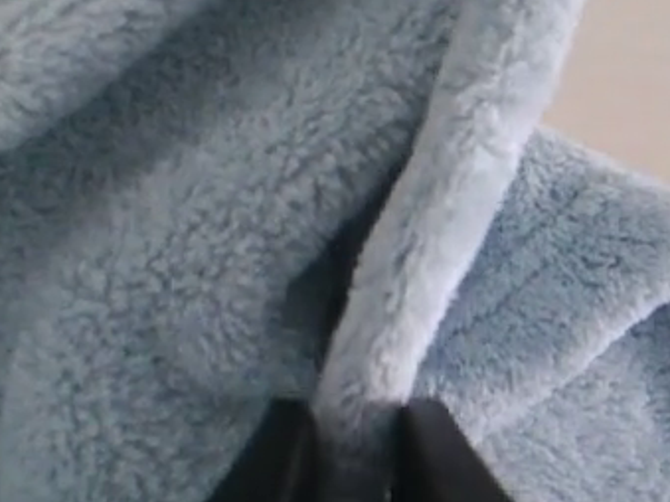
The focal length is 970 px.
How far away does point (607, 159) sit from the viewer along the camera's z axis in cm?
18.0

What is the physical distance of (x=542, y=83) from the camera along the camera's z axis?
11.3cm

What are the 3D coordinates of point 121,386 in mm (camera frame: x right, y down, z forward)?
(-30, 19, 140)

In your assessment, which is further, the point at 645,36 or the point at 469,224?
the point at 645,36

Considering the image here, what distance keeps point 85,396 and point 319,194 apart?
4.6 centimetres

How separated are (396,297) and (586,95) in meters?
0.093

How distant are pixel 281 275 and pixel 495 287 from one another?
51mm

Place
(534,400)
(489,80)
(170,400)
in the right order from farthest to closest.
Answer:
(534,400)
(170,400)
(489,80)

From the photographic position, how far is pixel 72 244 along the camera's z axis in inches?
5.73

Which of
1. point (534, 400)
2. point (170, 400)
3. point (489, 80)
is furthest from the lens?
point (534, 400)

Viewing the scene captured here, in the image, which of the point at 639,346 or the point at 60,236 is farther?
the point at 639,346

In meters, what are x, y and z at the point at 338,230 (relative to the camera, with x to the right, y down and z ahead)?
(0.001, -0.003, 0.129)

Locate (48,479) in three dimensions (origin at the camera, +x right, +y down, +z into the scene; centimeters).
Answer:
(-4.1, 3.3, 14.4)

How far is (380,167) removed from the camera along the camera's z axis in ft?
0.407

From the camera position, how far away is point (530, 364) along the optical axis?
16.8cm

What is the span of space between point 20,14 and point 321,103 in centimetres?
4.1

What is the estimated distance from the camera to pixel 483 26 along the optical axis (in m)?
0.112

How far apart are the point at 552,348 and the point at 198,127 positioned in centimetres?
7.4

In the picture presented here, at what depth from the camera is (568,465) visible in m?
0.181

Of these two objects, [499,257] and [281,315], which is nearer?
[281,315]

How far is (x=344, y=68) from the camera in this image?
4.96 inches

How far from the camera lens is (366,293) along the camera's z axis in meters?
0.112

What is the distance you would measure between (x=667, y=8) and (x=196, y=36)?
0.335 feet
